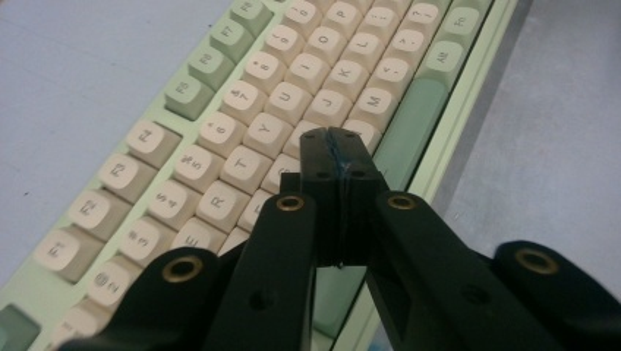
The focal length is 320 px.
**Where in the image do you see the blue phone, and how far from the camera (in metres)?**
I can't answer that: there isn't a blue phone in the photo.

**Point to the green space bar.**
x=406, y=127

